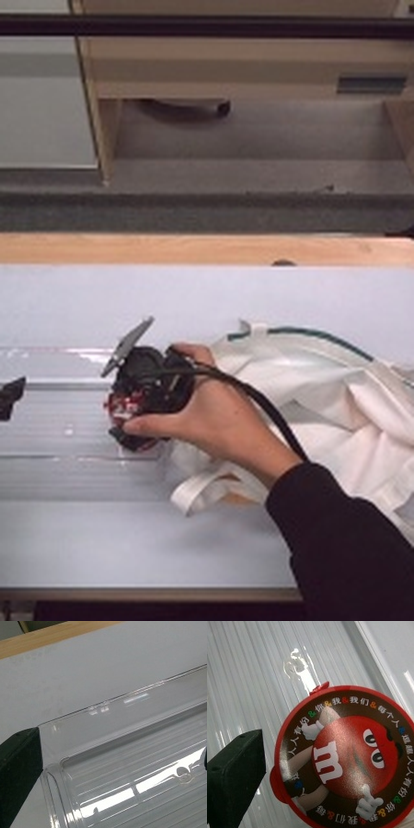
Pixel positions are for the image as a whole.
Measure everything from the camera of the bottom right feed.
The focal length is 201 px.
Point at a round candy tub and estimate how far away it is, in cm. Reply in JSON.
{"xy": [349, 759], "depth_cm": 7.8}
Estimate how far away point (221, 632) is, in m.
0.187
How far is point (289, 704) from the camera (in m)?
0.172
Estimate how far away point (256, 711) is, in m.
0.168
